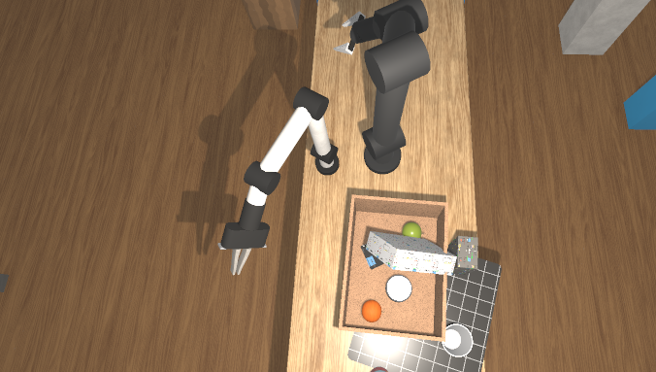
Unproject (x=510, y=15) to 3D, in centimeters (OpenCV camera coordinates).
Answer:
(109.5, -102.2, 246.9)

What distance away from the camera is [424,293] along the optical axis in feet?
4.566

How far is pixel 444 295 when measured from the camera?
1225 mm

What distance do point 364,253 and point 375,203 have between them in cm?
18.9

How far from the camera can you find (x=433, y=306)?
137.8cm

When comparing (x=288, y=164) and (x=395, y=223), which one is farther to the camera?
(x=288, y=164)

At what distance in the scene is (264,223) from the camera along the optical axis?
4.001 feet

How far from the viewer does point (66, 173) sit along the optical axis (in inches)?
94.98

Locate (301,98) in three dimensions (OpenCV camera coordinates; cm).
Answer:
(-6.8, -22.4, 108.9)

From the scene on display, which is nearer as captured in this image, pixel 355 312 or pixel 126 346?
pixel 355 312

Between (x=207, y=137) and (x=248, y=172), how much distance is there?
1.405 metres

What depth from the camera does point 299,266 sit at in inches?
57.47

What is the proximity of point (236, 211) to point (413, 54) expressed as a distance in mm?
1578

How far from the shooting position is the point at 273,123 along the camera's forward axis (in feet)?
7.844

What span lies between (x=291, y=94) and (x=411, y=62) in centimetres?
162.1

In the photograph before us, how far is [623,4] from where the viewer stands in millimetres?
1955

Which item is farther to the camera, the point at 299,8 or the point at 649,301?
the point at 299,8
